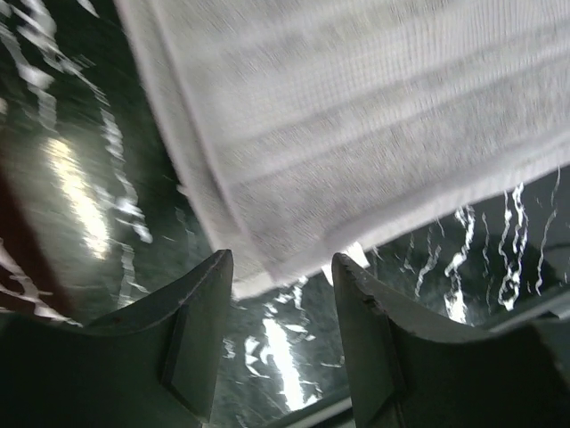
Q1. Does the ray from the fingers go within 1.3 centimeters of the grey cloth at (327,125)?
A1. No.

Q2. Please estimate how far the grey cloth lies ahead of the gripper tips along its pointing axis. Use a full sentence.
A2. The remaining forward travel before the fingers are even with the grey cloth is 9.3 centimeters.

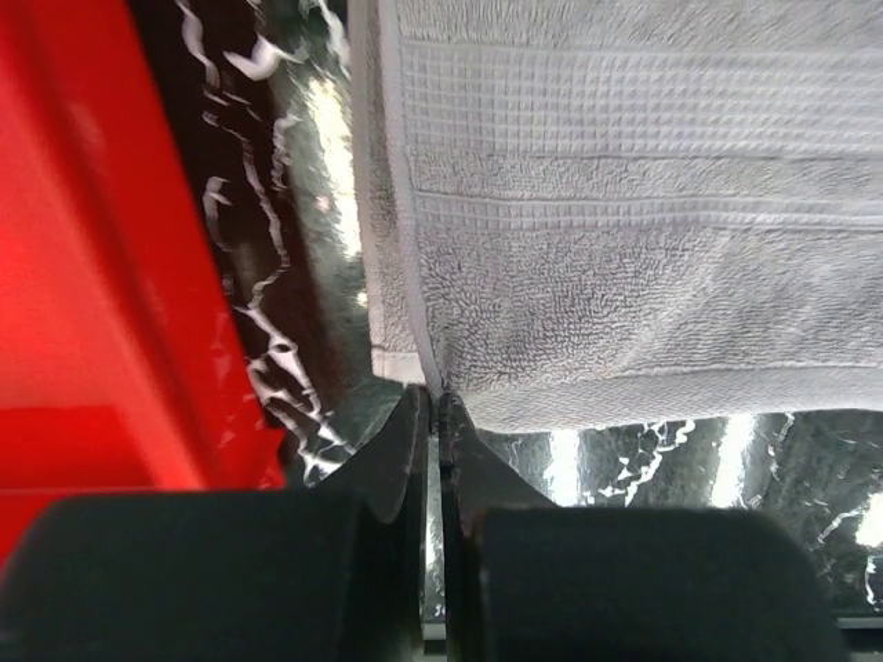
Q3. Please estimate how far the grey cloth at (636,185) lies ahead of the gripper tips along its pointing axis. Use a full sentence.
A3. The remaining forward travel before the fingers are even with the grey cloth at (636,185) is 6.1 centimeters.

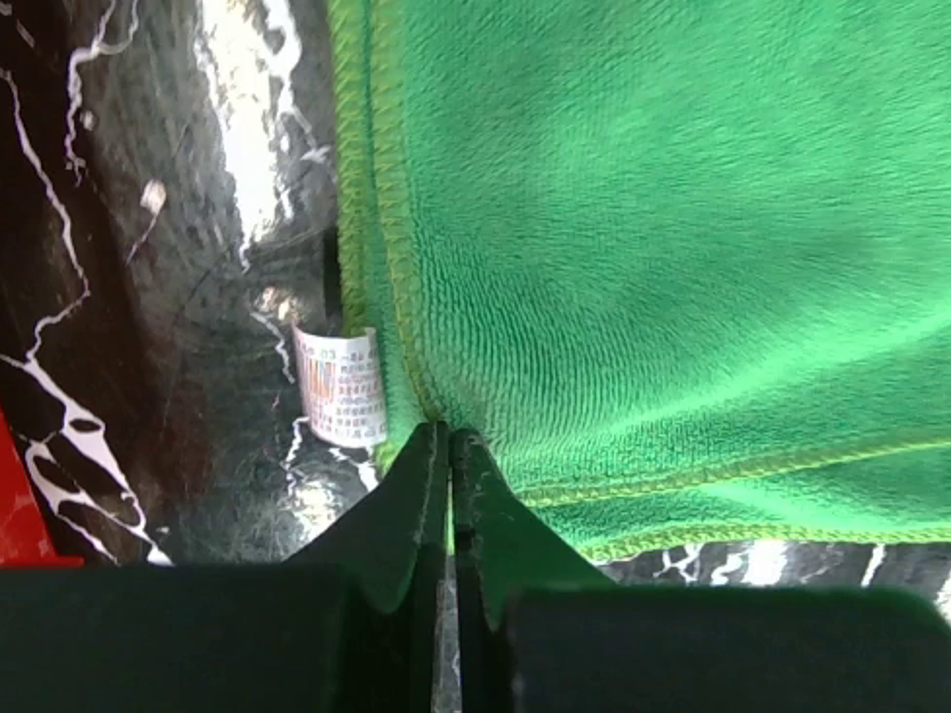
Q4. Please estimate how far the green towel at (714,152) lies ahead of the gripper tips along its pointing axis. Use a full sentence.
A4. The remaining forward travel before the fingers are even with the green towel is 4.1 centimeters.

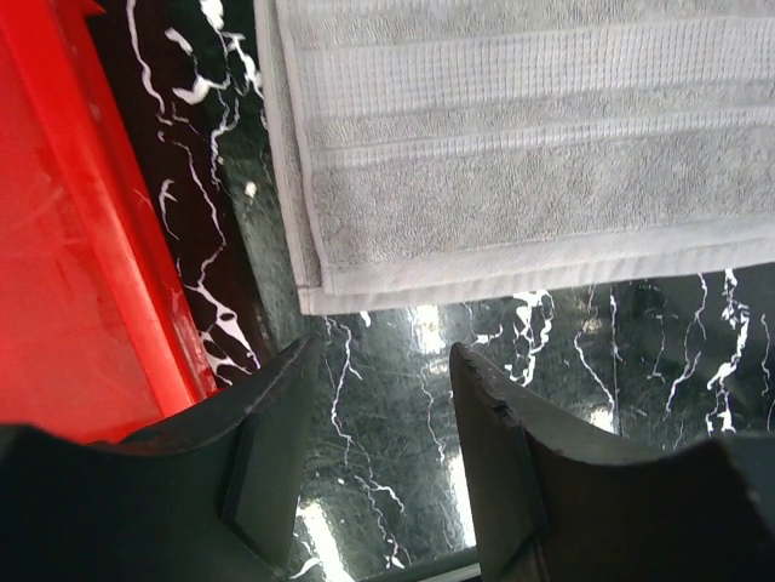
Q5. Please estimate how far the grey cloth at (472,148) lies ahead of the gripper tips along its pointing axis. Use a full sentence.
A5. The remaining forward travel before the fingers are even with the grey cloth is 12.4 centimeters.

